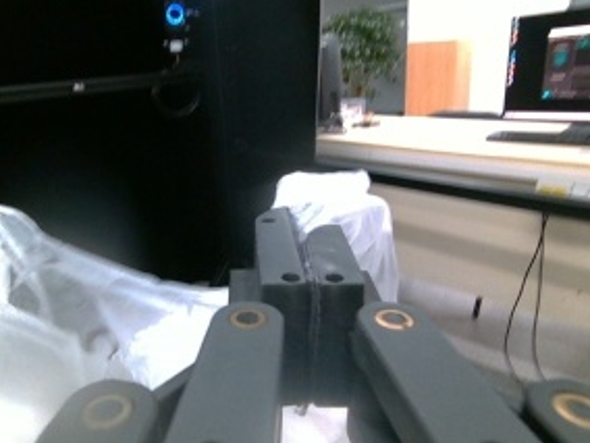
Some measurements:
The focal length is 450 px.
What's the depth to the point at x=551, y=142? approximately 1.46 m
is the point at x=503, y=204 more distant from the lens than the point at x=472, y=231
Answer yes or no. no
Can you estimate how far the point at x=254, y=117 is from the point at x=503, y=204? approximately 0.81 m
